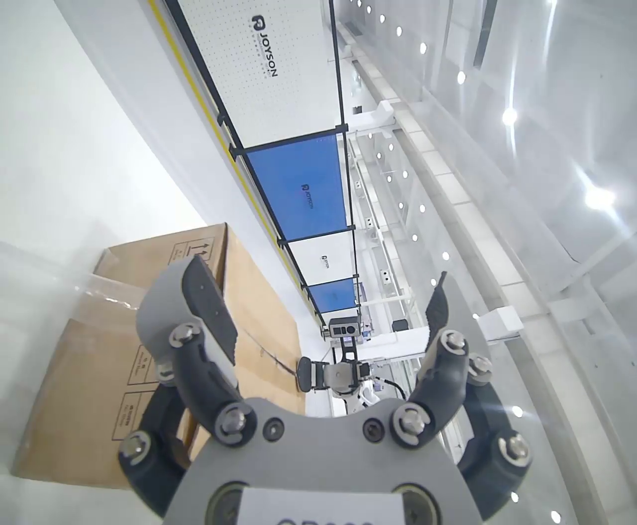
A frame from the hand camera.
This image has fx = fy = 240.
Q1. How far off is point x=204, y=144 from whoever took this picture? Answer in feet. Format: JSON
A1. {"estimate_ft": 6.0}

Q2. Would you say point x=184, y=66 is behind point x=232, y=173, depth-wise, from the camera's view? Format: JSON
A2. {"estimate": false}

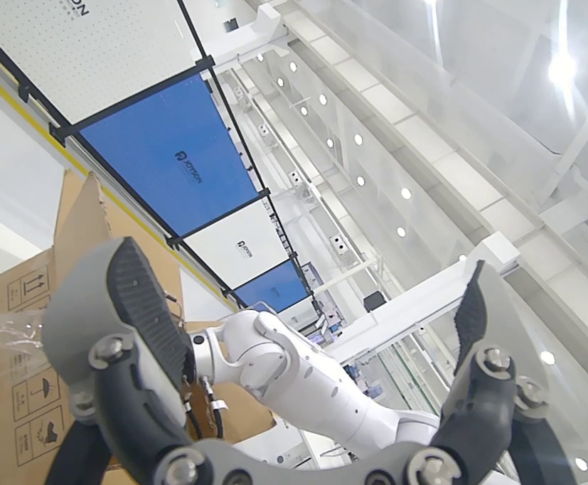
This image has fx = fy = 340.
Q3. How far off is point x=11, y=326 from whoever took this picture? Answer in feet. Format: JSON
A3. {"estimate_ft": 1.0}

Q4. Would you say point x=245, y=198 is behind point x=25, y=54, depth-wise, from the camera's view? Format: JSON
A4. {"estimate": true}

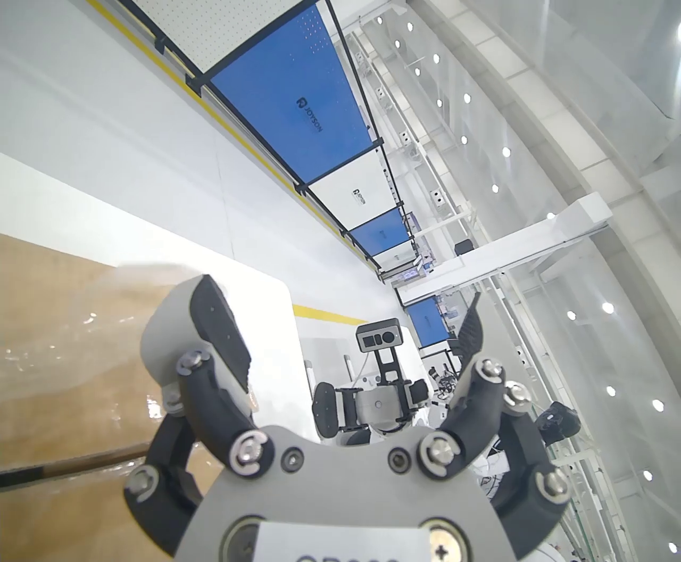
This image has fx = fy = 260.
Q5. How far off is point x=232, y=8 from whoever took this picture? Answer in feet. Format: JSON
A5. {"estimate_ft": 4.9}

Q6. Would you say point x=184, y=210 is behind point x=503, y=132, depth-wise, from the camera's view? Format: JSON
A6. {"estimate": false}

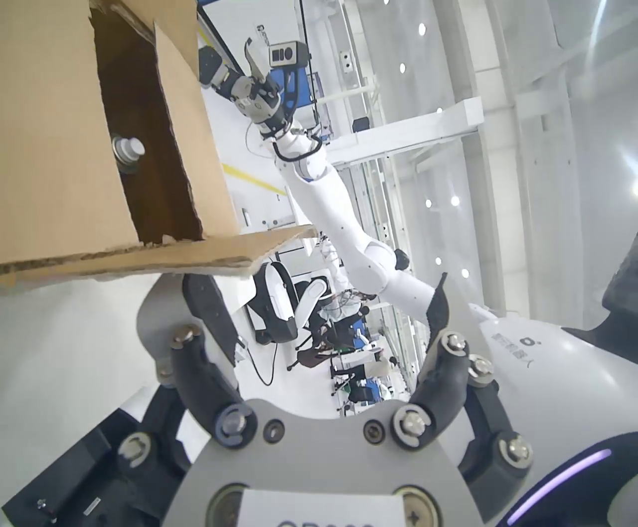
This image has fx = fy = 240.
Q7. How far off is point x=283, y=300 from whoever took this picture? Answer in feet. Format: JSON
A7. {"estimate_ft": 6.9}

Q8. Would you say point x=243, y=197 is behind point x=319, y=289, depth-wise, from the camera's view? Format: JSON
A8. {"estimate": true}

